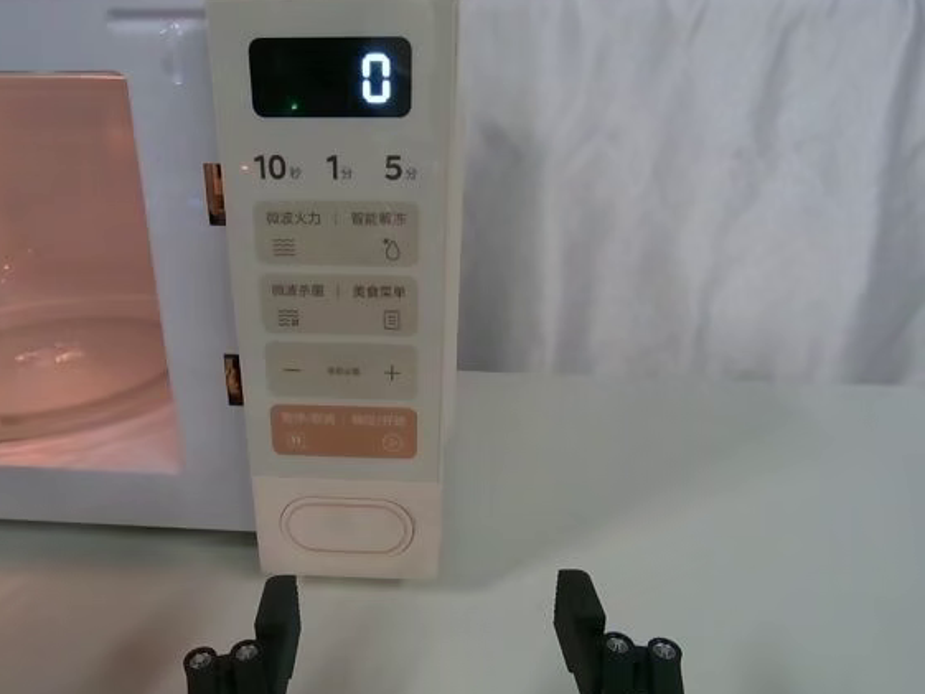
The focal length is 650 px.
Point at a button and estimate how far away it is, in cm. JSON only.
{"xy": [337, 525], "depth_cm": 27.9}
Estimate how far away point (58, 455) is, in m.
0.319
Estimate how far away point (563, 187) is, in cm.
55.9
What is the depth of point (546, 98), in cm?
53.3
